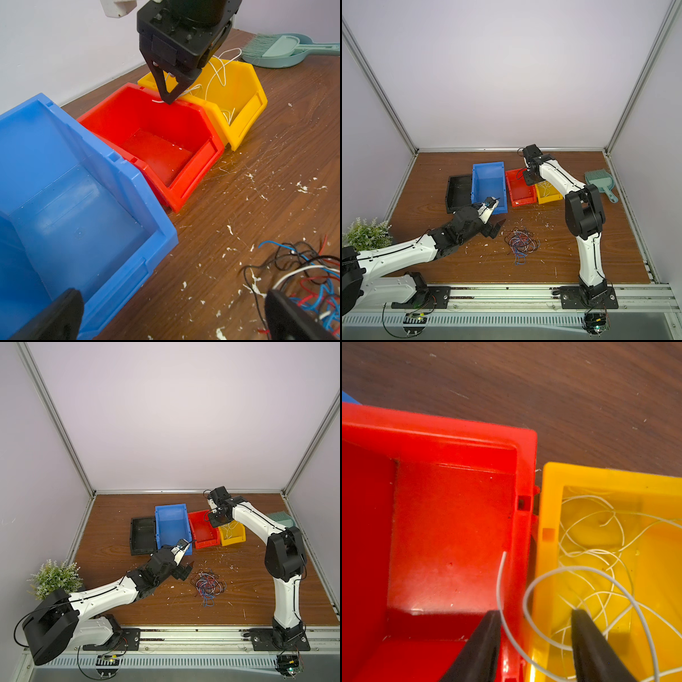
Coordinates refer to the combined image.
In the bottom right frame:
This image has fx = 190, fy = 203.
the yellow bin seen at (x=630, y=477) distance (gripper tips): 10 centimetres.
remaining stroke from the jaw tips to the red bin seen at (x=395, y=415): 4 centimetres.
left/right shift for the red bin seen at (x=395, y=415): 7 centimetres to the left.
